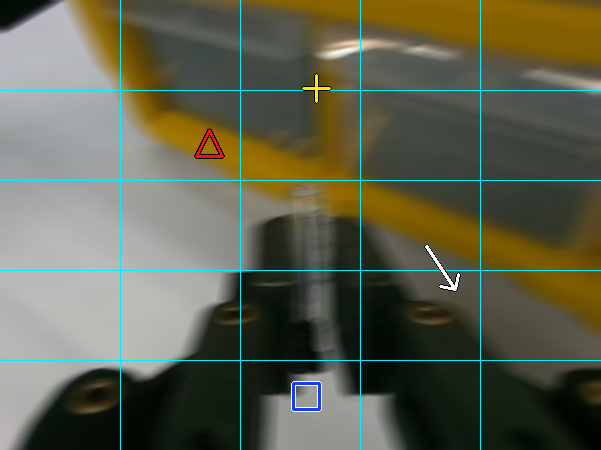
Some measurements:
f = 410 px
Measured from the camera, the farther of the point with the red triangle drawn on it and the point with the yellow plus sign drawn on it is the point with the red triangle drawn on it.
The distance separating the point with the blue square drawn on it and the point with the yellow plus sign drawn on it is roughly 13.0 centimetres.
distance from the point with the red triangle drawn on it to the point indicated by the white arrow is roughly 15.3 centimetres
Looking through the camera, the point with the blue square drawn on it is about 16.9 centimetres away.
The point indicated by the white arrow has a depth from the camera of 19.3 centimetres.
